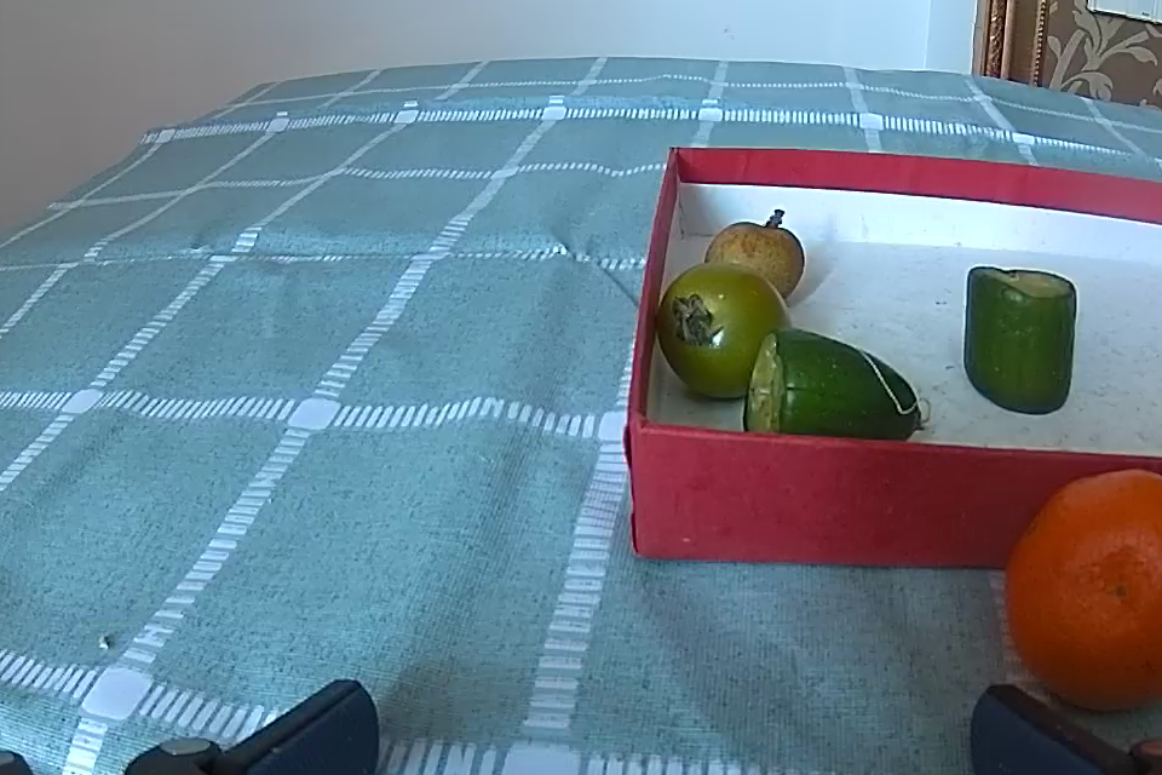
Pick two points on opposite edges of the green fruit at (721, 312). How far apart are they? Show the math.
Physical size ~ 3.2 cm
Edges: (681, 380), (747, 270)
Size in pixels = sqrt((747 - 681)**2 + (380 - 270)**2) = 128 px
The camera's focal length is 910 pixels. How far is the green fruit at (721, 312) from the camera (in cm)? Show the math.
Distance from the camera = focal length * physical size / size in pixels = 910 * 3.2 / 128 = 22.8 cm
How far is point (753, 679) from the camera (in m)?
0.164
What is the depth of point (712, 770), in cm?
14.7
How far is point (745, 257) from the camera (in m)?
0.263
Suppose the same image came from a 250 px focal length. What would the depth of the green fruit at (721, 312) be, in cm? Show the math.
Distance from the camera = focal length * physical size / size in pixels = 250 * 3.2 / 128 = 6.2 cm
